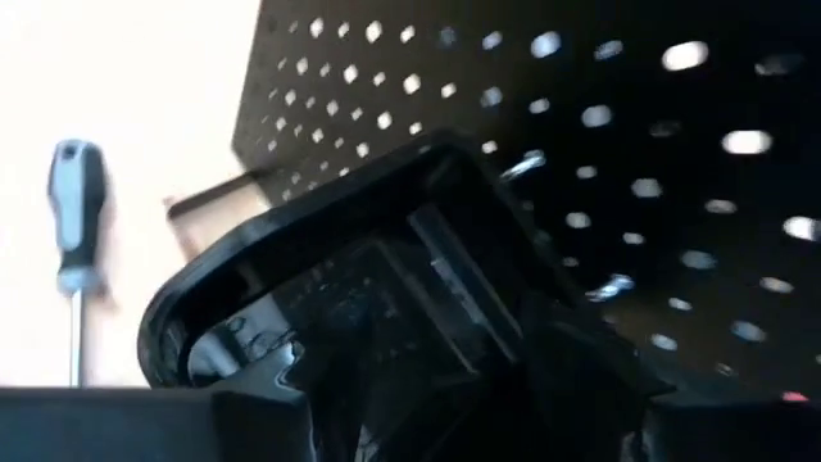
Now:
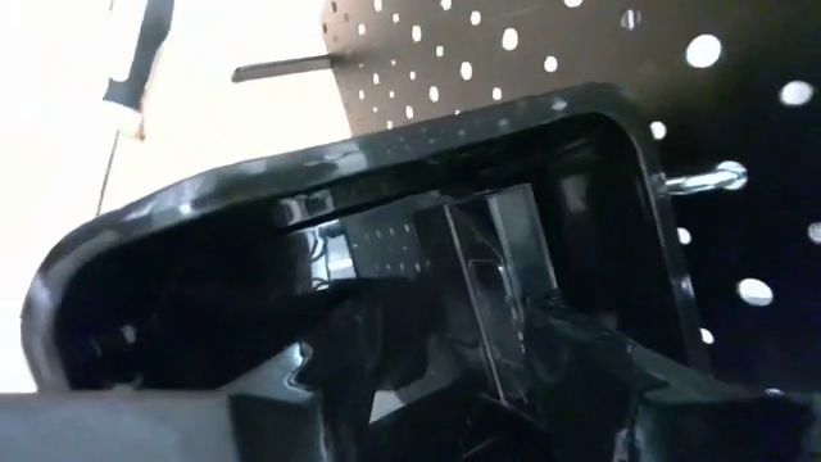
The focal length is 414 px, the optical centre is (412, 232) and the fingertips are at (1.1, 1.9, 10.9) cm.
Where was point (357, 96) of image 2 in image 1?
[282, 198]
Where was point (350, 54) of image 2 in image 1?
[268, 165]
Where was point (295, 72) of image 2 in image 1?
[224, 194]
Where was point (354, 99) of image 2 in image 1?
[281, 201]
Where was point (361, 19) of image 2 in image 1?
[269, 138]
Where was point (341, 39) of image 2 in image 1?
[256, 157]
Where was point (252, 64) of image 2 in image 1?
[186, 197]
